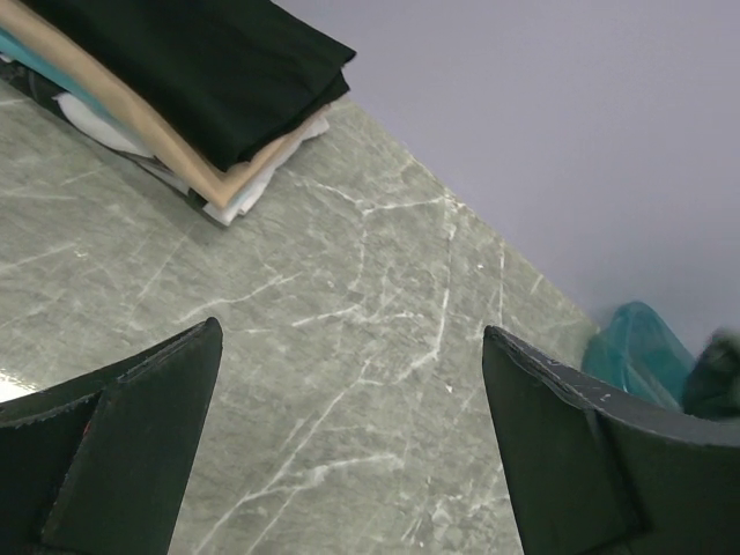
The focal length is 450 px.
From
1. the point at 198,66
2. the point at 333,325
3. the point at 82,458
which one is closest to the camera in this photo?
the point at 82,458

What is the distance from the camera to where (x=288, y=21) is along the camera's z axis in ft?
1.392

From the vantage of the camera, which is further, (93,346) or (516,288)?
(516,288)

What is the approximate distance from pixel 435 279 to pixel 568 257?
252mm

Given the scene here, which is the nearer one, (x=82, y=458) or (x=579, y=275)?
(x=82, y=458)

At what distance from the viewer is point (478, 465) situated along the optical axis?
1.577 ft

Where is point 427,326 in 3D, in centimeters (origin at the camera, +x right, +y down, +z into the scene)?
(6.7, 5.3, 51.9)

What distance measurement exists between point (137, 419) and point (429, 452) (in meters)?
0.397

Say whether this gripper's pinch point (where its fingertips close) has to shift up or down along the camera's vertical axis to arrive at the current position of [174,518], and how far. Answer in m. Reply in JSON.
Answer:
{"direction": "down", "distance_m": 0.044}

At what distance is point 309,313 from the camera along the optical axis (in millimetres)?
434

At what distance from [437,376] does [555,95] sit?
352 mm

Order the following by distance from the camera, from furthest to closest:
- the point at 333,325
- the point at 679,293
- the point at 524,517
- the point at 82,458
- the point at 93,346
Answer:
the point at 679,293 > the point at 333,325 > the point at 93,346 > the point at 524,517 > the point at 82,458

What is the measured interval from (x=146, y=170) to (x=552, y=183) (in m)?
0.490

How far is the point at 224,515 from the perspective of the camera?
32.3 cm

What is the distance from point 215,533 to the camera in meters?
0.315

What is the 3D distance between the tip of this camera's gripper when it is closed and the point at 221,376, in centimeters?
24.7

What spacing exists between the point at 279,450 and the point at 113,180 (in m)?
0.261

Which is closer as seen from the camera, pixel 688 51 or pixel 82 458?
pixel 82 458

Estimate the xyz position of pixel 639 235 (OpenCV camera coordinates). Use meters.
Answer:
(0.372, -0.062, 0.614)

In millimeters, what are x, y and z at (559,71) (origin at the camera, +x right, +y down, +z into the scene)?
(214, -235, 504)

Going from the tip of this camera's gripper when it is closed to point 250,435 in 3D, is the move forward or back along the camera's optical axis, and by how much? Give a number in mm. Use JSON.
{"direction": "forward", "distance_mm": 207}

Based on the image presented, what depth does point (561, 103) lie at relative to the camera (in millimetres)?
527

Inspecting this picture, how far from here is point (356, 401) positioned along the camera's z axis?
0.425 m

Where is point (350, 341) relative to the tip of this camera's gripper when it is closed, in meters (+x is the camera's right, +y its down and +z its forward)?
(-0.011, 0.043, 0.300)

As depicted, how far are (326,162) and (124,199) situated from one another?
0.232m

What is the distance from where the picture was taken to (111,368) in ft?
0.331

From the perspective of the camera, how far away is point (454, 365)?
521 mm
